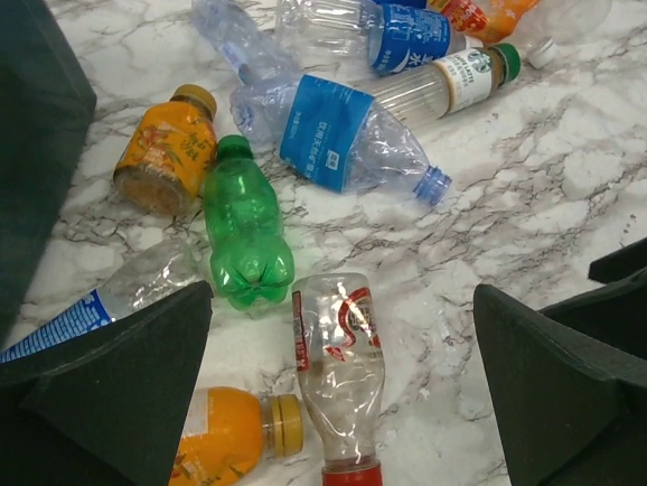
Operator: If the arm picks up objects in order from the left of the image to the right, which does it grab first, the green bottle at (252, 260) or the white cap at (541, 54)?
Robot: the green bottle
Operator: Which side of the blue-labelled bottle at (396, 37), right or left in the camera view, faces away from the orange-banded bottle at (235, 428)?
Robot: right
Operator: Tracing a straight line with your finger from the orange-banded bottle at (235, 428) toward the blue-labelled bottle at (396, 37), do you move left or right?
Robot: right
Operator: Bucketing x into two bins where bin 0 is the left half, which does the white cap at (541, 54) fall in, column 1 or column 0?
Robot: column 1
